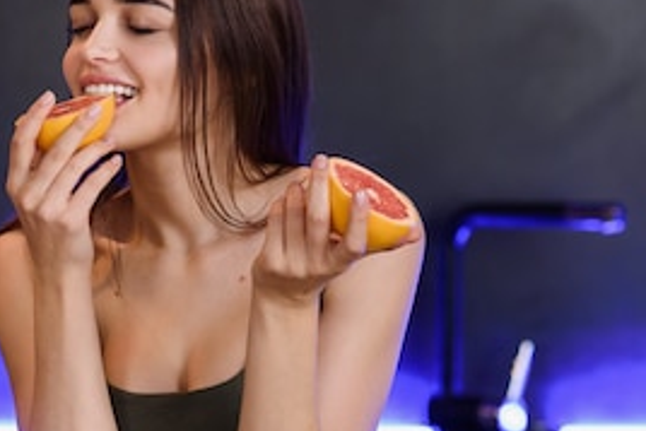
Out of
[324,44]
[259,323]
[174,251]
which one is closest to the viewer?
[259,323]

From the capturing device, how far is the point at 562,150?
3890 millimetres

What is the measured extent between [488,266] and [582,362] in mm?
260

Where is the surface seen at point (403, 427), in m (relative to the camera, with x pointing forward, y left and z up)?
(3.84, -0.15, -0.40)

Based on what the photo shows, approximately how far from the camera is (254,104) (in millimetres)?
2482

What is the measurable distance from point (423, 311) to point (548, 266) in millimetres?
258

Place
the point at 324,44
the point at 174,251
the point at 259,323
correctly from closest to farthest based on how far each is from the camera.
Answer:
the point at 259,323 < the point at 174,251 < the point at 324,44

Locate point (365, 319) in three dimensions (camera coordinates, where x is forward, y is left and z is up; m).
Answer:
(2.36, -0.05, -0.12)

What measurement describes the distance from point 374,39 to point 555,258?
0.55 m

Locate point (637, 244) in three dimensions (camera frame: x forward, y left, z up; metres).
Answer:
(3.91, -0.60, -0.06)

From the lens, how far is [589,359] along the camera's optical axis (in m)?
3.91

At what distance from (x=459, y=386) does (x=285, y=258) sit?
5.84 feet

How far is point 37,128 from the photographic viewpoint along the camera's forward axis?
7.02ft

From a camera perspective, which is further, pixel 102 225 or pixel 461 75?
pixel 461 75

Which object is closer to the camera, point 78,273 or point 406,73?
point 78,273

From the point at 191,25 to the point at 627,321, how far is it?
1736mm

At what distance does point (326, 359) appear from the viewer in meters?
2.34

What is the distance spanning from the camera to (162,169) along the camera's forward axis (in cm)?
252

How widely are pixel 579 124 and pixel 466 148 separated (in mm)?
220

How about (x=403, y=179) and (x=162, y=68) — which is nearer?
(x=162, y=68)

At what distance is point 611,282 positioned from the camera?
3911mm

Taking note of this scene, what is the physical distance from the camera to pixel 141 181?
256cm

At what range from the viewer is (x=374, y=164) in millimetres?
3874
